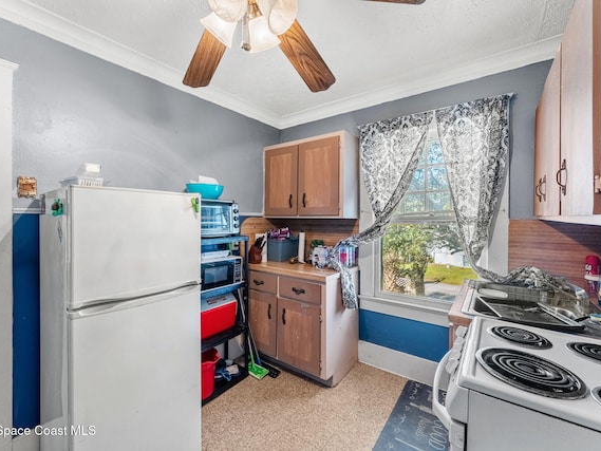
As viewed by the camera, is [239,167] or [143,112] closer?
[143,112]

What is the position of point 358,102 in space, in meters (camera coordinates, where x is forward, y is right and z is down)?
(2.65, 0.56, -1.19)

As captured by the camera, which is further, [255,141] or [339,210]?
[255,141]

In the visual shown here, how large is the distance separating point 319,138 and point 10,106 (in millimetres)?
2120

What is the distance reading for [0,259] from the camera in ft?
4.66

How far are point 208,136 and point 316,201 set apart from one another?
1.17 meters

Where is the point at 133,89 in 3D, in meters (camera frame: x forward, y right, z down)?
(1.97, -1.24, -1.01)

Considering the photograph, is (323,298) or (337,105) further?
(337,105)

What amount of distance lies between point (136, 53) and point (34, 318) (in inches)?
73.8

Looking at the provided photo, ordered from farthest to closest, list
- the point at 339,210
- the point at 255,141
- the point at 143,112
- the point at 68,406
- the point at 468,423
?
the point at 255,141 > the point at 339,210 > the point at 143,112 > the point at 68,406 > the point at 468,423

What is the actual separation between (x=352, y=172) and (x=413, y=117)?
0.67 meters

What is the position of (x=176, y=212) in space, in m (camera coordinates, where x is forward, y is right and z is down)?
(1.59, -0.74, -0.08)

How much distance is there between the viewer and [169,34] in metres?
1.72

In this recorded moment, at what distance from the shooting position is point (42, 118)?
1.56 meters

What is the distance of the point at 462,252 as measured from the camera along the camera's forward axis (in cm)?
230

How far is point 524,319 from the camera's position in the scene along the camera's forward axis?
132 centimetres

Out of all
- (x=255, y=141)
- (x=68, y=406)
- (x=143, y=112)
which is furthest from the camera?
(x=255, y=141)

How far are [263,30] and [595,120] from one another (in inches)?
50.0

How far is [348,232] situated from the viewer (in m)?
2.76

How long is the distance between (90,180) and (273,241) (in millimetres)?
1708

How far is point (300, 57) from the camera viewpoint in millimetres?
1348

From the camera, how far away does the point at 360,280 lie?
269cm

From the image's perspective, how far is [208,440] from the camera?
67.9 inches
